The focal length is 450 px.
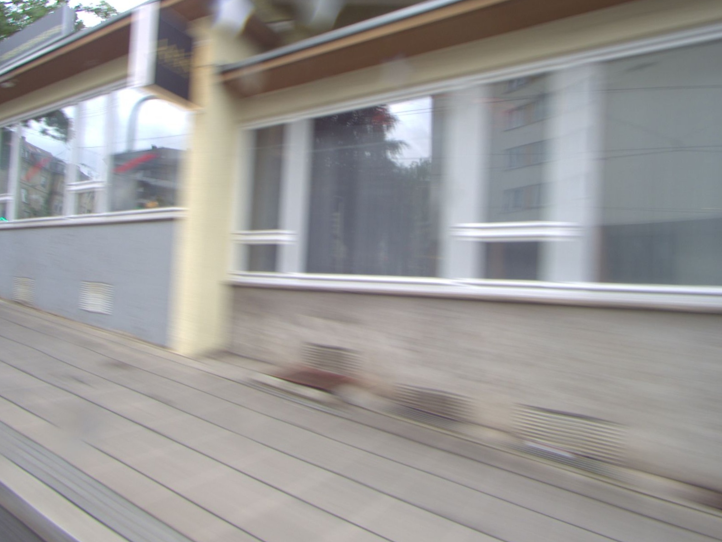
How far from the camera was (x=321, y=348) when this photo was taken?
568 cm

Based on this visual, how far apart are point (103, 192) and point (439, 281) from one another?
601cm

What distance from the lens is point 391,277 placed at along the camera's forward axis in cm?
582

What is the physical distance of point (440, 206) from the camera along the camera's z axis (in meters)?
5.57

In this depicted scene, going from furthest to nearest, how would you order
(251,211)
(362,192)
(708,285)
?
(251,211) > (362,192) > (708,285)

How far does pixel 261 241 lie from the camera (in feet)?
21.2

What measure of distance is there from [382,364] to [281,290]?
1870 mm

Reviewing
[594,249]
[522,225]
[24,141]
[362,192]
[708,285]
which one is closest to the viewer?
[708,285]

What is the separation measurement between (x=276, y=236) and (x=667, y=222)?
482 cm

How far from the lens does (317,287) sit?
19.4 ft

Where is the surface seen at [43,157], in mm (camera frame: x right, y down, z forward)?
(-6943, -2371, 9486)

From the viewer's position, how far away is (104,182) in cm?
764

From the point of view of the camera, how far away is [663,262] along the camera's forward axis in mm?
4427

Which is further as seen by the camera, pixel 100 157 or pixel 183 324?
pixel 100 157

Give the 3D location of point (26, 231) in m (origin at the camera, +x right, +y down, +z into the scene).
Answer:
(-6.67, -0.76, 8.60)

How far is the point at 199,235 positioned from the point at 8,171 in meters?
7.62

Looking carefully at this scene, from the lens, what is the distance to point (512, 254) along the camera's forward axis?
5099mm

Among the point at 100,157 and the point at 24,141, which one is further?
the point at 24,141

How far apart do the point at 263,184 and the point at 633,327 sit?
206 inches

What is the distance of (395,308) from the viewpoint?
522cm

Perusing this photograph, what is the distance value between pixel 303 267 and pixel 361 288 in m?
1.24

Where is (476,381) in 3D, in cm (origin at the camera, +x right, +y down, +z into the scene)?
(121, 111, 473)
